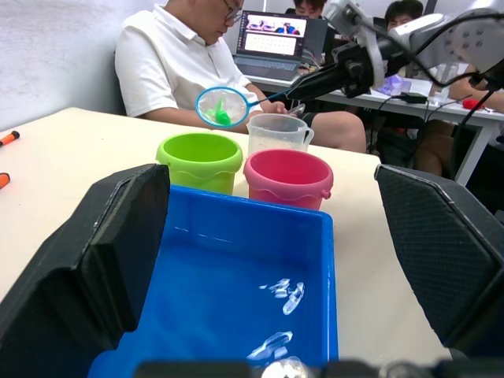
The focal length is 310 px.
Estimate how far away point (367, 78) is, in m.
0.36
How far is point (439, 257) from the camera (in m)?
0.07
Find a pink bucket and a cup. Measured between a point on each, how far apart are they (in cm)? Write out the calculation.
Pink bucket: at (293, 177), depth ≈ 43.4 cm
Cup: at (264, 137), depth ≈ 43.9 cm
Gap in the image plane ≈ 7.0 cm
Depth gap = 43.9 - 43.4 = 0.5 cm
Total distance = sqrt(gap in the image plane^2 + depth gap^2) = sqrt(7.0^2 + 0.5^2) = 7.0 cm
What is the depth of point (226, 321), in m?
0.28
